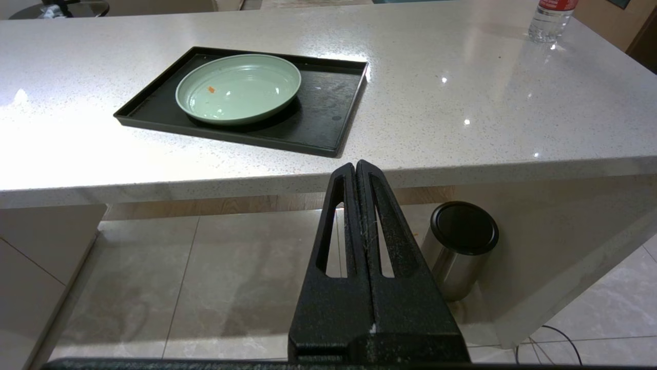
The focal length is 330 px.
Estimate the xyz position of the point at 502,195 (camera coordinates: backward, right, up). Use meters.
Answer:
(-1.047, 0.551, -0.026)

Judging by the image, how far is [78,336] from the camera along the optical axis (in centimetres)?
114.7

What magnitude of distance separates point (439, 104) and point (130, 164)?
0.48 meters

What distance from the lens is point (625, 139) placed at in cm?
49.2

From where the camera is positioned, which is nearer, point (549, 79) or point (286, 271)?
point (549, 79)

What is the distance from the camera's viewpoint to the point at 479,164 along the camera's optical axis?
0.45 meters

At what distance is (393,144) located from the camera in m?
0.48

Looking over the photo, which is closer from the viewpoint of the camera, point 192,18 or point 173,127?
point 173,127

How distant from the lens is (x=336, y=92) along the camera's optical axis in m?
0.57

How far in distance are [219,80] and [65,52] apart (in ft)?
1.25

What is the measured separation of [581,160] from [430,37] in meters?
0.41

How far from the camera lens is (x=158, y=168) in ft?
1.46

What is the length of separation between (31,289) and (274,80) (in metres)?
1.08

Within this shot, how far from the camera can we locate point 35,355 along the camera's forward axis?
3.603 ft

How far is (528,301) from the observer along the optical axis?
3.070 ft

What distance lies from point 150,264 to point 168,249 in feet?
0.28

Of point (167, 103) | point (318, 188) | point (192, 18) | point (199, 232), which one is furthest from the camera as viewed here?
point (199, 232)

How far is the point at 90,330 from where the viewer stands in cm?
116.0

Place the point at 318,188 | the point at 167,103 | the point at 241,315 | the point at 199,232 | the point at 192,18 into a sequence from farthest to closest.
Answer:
the point at 199,232 → the point at 241,315 → the point at 192,18 → the point at 167,103 → the point at 318,188

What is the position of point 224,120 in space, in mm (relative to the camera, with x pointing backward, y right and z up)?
(-484, -153, 97)

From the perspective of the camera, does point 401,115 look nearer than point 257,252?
Yes

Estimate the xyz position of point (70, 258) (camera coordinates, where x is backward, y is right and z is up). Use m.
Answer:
(-1.205, -0.950, -0.262)

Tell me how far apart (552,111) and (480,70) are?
0.500 feet
